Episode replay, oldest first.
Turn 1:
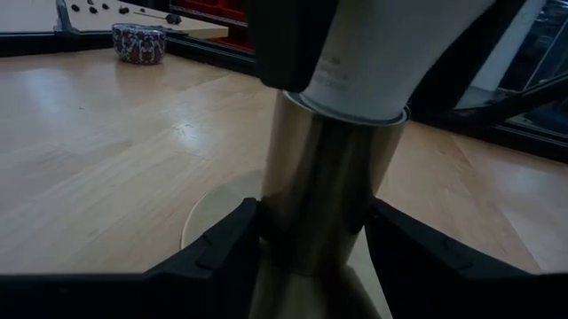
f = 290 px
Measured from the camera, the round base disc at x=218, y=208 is 15.0 centimetres away.
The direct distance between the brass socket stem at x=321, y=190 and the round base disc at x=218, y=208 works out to 8.0 centimetres.
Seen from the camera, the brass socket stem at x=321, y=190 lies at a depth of 8.7 centimetres.
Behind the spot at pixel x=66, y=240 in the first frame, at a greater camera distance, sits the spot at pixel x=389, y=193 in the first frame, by 8.8 centimetres.
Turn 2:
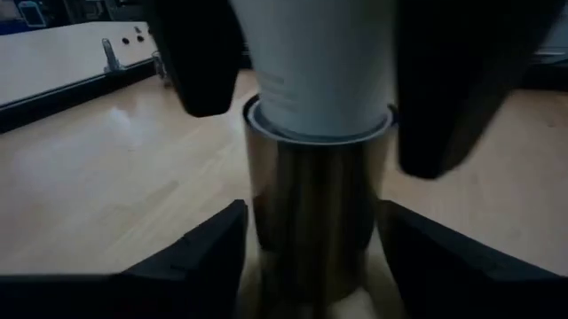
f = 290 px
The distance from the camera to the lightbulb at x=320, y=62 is 6.6 centimetres.
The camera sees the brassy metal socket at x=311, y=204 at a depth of 8.7 centimetres.
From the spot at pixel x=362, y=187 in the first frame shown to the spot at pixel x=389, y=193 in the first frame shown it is 13.2 centimetres.
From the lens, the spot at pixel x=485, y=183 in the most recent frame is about 18.4 centimetres away.
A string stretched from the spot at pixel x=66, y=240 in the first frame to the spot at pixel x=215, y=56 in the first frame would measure 36.2 centimetres.
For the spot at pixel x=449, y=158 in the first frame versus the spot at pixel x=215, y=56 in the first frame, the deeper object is the spot at pixel x=215, y=56 in the first frame.
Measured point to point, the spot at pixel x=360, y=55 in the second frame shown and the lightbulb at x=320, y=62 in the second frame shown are 0.9 centimetres apart.
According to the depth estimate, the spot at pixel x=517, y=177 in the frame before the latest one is 28.1 centimetres from the camera.
